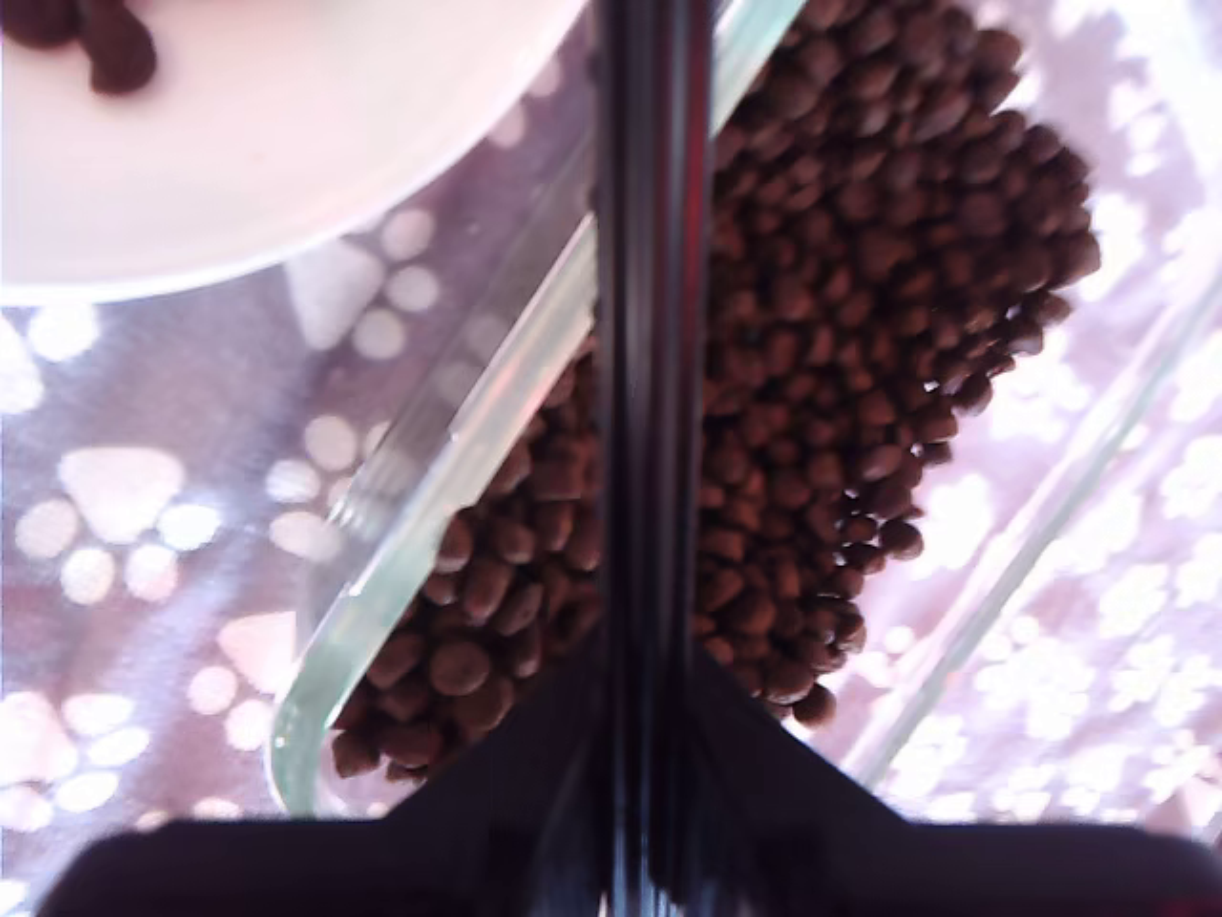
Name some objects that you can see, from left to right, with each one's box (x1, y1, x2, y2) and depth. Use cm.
white plate: [0, 0, 582, 304]; 10.2 cm
brown chocolate chip: [76, 0, 157, 94]; 9.9 cm
clear glass dish: [267, 0, 1222, 816]; 22.5 cm
brown chocolate chip: [332, 732, 380, 779]; 13.5 cm
brown chocolate chip: [367, 634, 426, 690]; 13.3 cm
brown chocolate chip: [376, 724, 443, 770]; 13.8 cm
brown chocolate chip: [376, 676, 432, 722]; 13.7 cm
brown chocolate chip: [422, 573, 458, 606]; 13.1 cm
brown chocolate chip: [430, 640, 491, 697]; 13.6 cm
brown chocolate chip: [451, 674, 514, 736]; 14.1 cm
brown chocolate chip: [462, 556, 514, 625]; 13.3 cm
brown chocolate chip: [489, 441, 531, 495]; 13.2 cm
brown chocolate chip: [489, 583, 544, 636]; 14.1 cm
brown chocolate chip: [504, 621, 542, 678]; 14.4 cm
brown chocolate chip: [529, 458, 584, 501]; 14.0 cm
brown chocolate chip: [563, 510, 601, 571]; 14.8 cm
brown chocolate chip: [764, 657, 815, 705]; 17.9 cm
brown chocolate chip: [792, 684, 836, 728]; 18.3 cm
brown chocolate chip: [880, 520, 924, 560]; 18.6 cm

